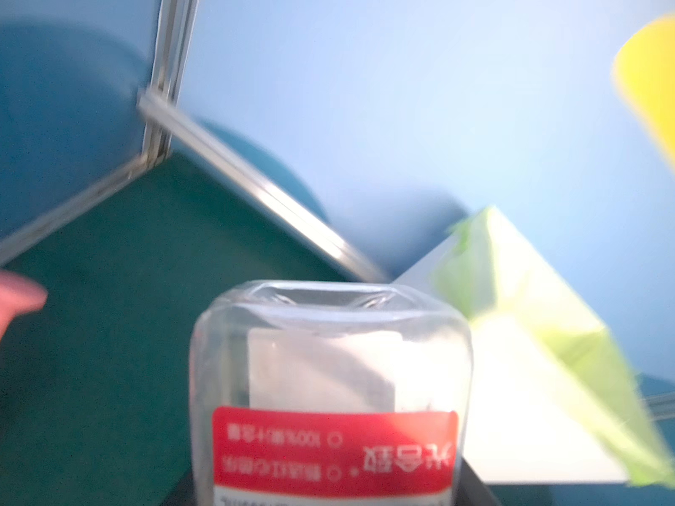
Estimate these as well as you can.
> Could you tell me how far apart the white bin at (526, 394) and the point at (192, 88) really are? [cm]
about 61.9 centimeters
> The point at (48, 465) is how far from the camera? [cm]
about 23.9 centimeters
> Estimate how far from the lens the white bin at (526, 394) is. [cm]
about 30.3 centimeters
